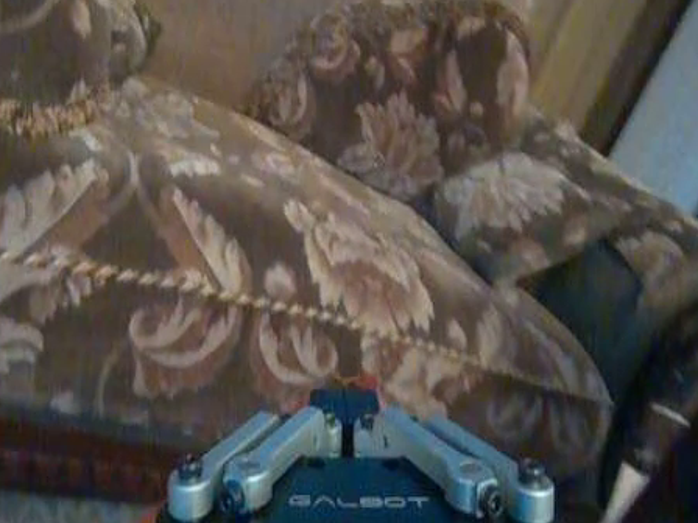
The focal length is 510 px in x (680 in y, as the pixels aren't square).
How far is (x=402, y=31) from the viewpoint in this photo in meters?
1.33

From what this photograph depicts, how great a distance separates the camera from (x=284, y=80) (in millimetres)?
1240

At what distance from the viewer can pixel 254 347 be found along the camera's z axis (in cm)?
66.9

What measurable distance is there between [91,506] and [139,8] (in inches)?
31.67

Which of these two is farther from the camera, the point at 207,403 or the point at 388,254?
the point at 388,254

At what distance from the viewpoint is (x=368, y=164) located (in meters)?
1.31

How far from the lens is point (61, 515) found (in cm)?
78.2

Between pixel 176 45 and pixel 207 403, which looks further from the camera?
pixel 176 45

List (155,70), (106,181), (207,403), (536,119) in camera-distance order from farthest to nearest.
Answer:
(536,119), (155,70), (207,403), (106,181)

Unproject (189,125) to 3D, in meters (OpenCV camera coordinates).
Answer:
(-0.301, -0.193, 0.930)

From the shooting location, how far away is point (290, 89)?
4.055ft

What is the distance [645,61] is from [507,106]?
1638 millimetres

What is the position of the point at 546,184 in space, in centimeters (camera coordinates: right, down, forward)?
(48.0, -14.3, 126.7)

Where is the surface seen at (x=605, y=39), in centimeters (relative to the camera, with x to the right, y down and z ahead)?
(136.6, -89.3, 275.3)

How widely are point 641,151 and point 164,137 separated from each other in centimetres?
235.4

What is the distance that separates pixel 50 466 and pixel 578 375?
943mm

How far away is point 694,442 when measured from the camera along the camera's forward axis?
567mm

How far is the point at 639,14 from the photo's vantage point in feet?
8.89

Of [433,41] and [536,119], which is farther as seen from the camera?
[536,119]

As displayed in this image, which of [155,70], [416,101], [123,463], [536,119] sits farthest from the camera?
[536,119]

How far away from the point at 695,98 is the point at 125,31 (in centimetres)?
238.6

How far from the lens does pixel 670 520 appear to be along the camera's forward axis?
56.5cm

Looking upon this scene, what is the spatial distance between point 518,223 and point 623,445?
0.43m
